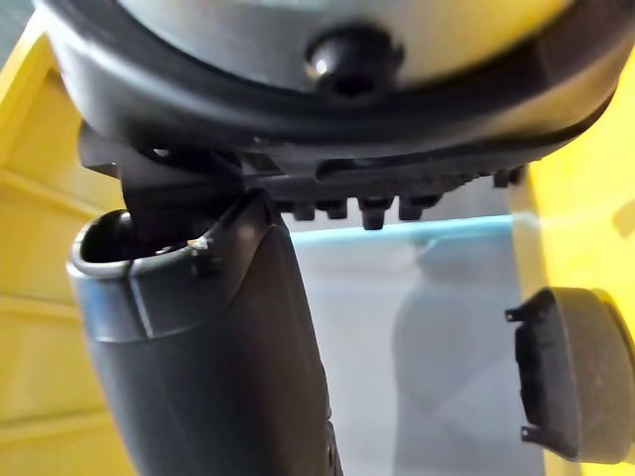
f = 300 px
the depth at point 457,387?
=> 16.8cm
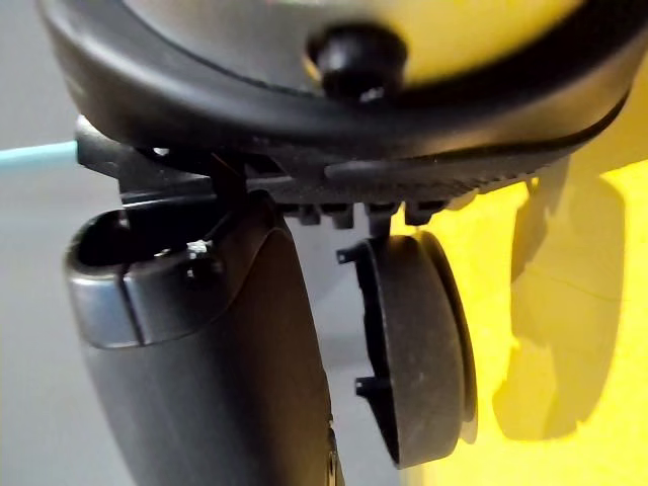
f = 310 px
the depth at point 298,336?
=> 7.8cm
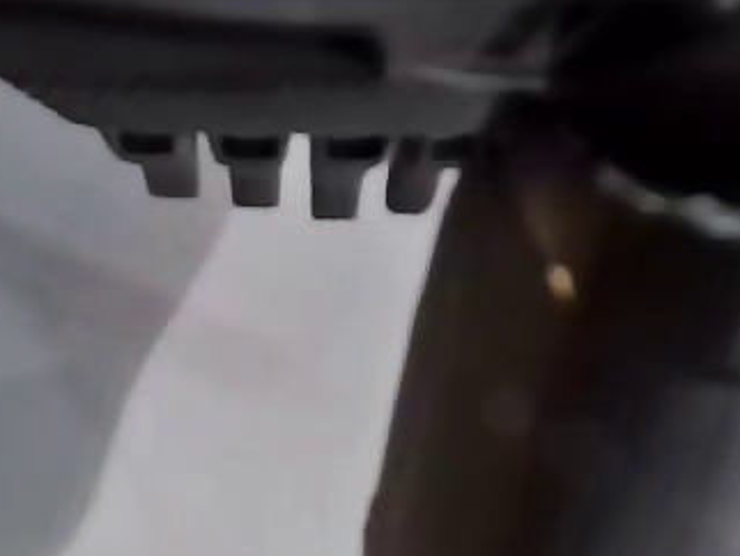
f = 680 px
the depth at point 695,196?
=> 5.0cm
